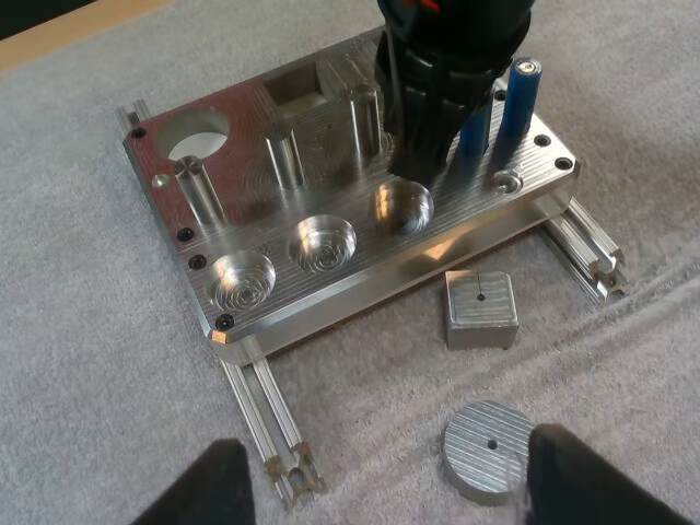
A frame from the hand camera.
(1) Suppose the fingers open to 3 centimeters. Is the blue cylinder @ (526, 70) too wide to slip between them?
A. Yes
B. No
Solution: B.
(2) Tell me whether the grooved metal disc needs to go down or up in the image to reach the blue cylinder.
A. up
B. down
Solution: A.
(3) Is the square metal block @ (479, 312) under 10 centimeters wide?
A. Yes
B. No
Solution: A.
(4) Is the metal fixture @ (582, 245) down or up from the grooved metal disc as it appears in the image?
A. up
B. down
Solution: A.
